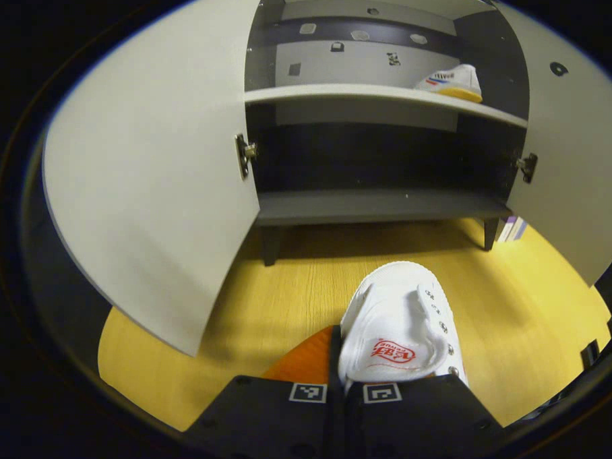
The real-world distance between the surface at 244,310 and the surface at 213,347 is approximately 9.2 centimeters.
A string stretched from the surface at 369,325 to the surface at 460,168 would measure 53.3 centimeters.
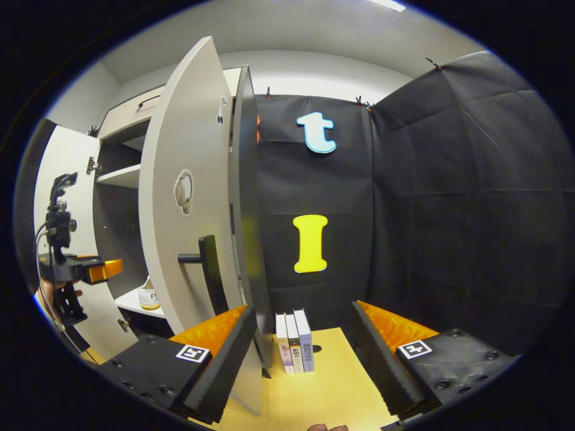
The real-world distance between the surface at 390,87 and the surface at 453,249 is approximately 147.7 centimeters.
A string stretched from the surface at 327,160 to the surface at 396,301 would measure 97.8 centimeters.
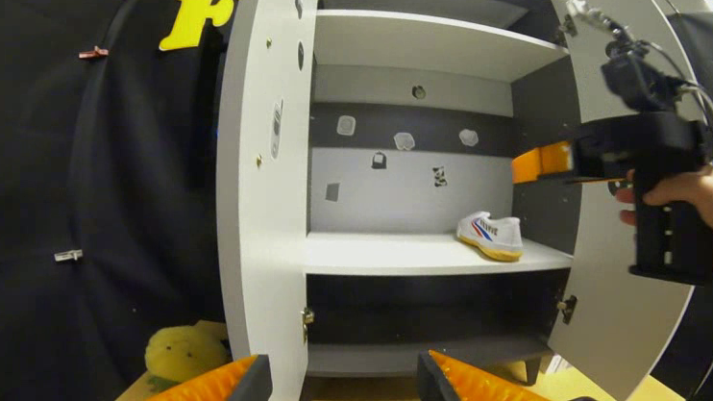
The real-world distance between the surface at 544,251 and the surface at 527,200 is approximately 17.3 centimeters.
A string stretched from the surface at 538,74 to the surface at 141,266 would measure 118.6 centimeters.
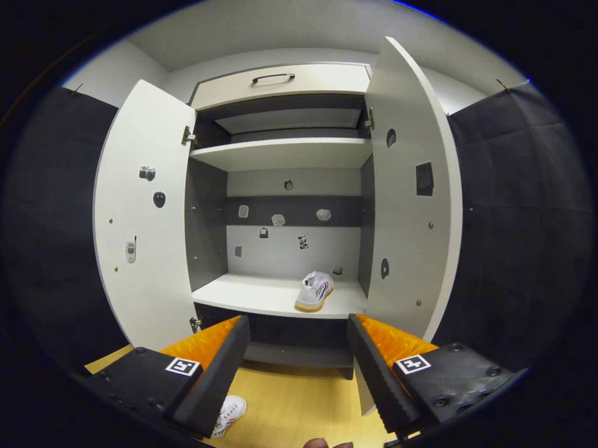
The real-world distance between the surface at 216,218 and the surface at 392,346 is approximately 68.2 centimeters.
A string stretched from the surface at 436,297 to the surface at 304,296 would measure 33.7 centimeters.
